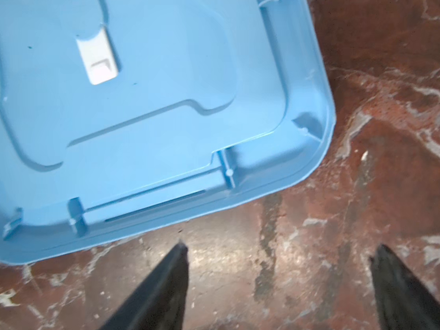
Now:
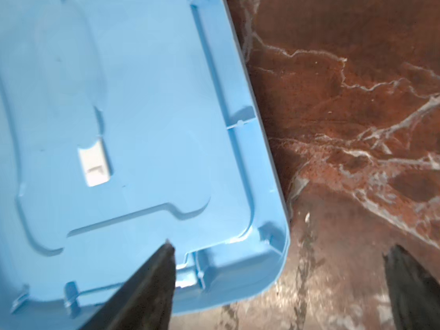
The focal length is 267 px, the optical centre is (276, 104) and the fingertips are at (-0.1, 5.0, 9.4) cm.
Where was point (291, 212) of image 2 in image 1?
[348, 149]
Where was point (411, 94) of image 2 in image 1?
out of view
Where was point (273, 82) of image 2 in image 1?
[346, 5]
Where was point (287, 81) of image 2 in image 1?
[362, 5]
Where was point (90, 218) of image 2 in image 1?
[94, 123]
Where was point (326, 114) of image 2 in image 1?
[401, 47]
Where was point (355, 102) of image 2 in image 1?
[434, 35]
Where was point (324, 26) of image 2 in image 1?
out of view
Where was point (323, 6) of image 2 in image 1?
out of view
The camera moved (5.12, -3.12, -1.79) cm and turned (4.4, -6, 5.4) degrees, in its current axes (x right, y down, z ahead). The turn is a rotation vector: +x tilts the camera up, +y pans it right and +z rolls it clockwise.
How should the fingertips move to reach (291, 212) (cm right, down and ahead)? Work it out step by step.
In image 1: (348, 149)
Lens distortion: small
With the camera's turn undone = (348, 149) rotated by (-4.4, 6, -5.4) degrees = (386, 164)
Disparity in x = 386 - 291 = 95 px
Pixels from centre = 386 - 276 = 110 px
Depth = (focal length * move right - pixels from centre * move ahead) / disparity = (267 * 5.12 - 110 * (-1.79)) / 95 = (1367.04 - (-196.9)) / 95 = 1563.94 / 95 = 16.5 cm
Right of the camera ~ 0.9 cm
Down from the camera ~ 6.3 cm
From the fingertips = (right, down, depth) - fingertips = (0.9, 6.3, 16.5) - (-0.1, 5.0, 9.4) = (1.0, 1.3, 7.1) cm
Between the fingers? no
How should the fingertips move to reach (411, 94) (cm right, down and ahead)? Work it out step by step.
In image 1: out of view, so can't triangulate
Estimated depth ~ 14.8 cm
Right of the camera = (x - centre x) * depth / focal length = (411 - 276) * 14.8 / 267 = 7.5 cm
Down from the camera = (y - centre y) * depth / focal length = (94 - 104) * 14.8 / 267 = -0.6 cm
From the fingertips = (right, down, depth) - fingertips = (7.5, -0.6, 14.8) - (-0.1, 5.0, 9.4) = (7.6, -5.6, 5.4) cm
Between the fingers? no
